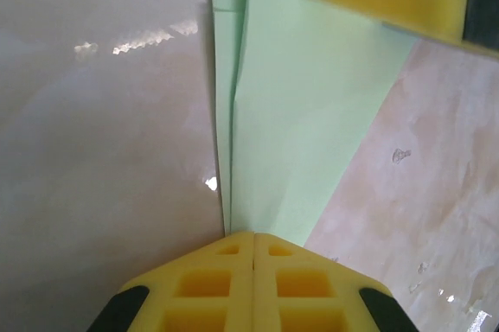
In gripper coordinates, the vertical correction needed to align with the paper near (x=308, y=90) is 38 mm up.
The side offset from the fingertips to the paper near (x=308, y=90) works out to 16 mm right.
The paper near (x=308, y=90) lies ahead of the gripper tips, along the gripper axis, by 25 mm.
